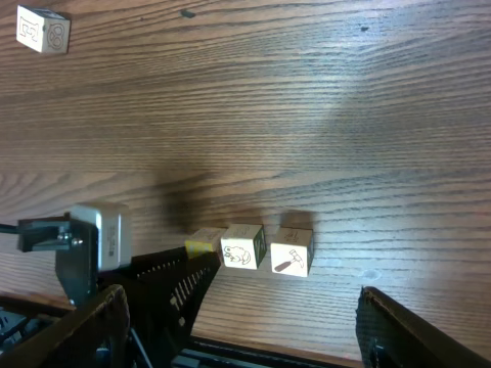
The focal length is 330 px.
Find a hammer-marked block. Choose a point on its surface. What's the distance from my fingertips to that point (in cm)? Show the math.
Where the fingertips would meet: pixel (239, 304), depth: about 9.5 cm
Hammer-marked block: pixel (292, 245), depth: about 26.7 cm
Ahead = object depth - fingertip depth = 26.7 - 9.5 = 17.2 cm
Right of the fingertips: about 4.2 cm
Down from the fingertips: about 1.6 cm
Total distance = sqrt(ahead^2 + right^2 + down^2) = sqrt(17.2^2 + 4.2^2 + 1.6^2) = 17.8 cm
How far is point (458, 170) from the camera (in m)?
0.23
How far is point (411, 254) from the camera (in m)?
0.26
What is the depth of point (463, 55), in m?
0.21
